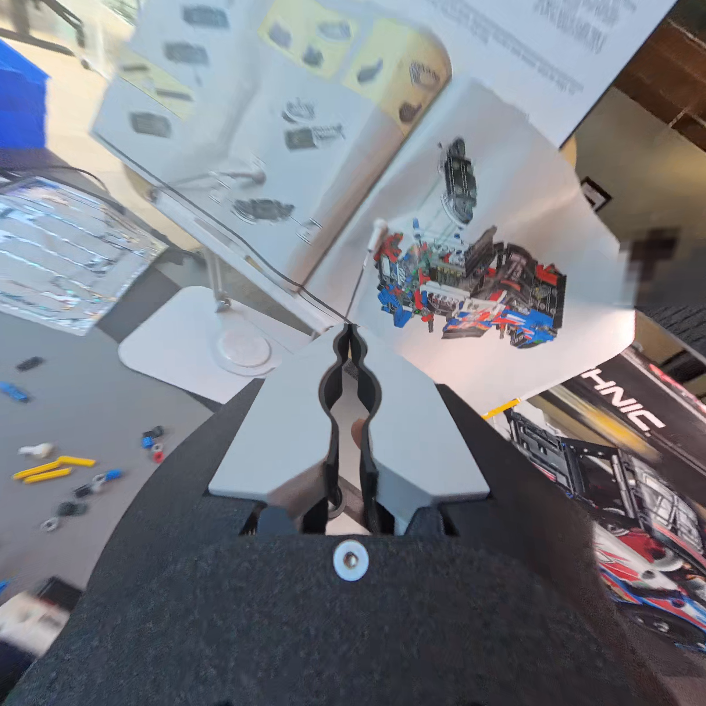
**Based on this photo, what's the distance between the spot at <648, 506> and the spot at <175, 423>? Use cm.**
From the spot at <648, 506> to the spot at <175, 423> it is 44.0 cm.

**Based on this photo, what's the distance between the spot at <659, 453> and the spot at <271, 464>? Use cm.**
From the spot at <659, 453> to the spot at <271, 464> it is 32.6 cm.

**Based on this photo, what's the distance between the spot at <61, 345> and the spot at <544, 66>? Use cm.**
From the spot at <61, 345> to the spot at <544, 66> it is 47.3 cm.

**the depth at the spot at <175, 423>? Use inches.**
In camera coordinates, the spot at <175, 423> has a depth of 11.6 in.

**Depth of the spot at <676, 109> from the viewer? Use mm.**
Relative to the camera, the spot at <676, 109> sits at a depth of 2510 mm.

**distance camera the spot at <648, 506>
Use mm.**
In this image, the depth of the spot at <648, 506> is roughly 256 mm.

